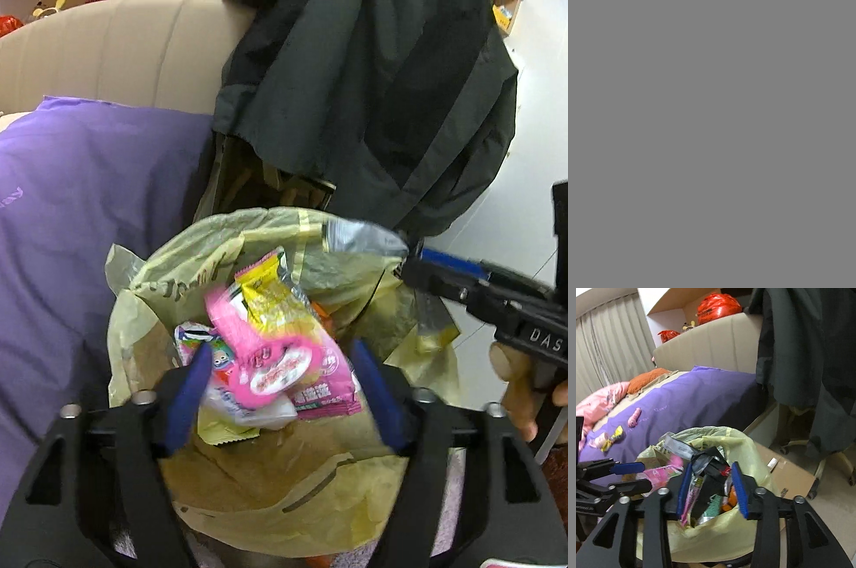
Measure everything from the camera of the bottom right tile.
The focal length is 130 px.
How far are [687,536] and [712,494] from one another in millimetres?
92

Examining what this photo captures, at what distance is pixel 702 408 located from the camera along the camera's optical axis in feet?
1.31

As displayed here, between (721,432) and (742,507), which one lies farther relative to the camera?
(721,432)

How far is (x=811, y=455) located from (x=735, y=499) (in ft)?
1.03

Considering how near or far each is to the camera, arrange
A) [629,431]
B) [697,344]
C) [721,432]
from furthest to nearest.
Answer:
[697,344] → [629,431] → [721,432]

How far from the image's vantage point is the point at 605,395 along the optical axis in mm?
770

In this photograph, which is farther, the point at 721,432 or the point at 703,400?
the point at 703,400

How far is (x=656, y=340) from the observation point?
1333 mm

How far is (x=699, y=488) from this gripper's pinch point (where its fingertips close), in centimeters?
7.1

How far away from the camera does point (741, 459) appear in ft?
0.57

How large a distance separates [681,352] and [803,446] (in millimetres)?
1176

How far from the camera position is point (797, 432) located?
88.5 cm

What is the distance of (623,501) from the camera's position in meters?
0.06

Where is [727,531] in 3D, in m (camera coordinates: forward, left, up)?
(0.096, -0.011, -0.096)

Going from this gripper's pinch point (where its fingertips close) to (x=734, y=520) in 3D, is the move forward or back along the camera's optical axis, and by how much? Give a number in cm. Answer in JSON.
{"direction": "back", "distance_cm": 2.8}

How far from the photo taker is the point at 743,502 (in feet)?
0.24

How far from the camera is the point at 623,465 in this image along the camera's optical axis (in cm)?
16.6

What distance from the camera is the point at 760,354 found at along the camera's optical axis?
451 mm

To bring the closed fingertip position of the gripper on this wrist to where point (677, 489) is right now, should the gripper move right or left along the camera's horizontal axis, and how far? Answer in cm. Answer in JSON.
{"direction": "left", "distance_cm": 2.2}

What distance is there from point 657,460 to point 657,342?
1742 millimetres

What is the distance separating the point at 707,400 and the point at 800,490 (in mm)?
418

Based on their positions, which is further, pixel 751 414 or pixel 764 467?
pixel 751 414

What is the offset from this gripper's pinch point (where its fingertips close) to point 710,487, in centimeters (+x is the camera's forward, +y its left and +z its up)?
(5.7, 0.5, -4.8)

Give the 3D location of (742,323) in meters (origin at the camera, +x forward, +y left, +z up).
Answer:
(0.495, -0.132, 0.512)

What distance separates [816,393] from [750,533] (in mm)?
407

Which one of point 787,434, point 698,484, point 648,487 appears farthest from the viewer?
point 787,434

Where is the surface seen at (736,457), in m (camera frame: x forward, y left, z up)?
(0.195, -0.031, -0.044)
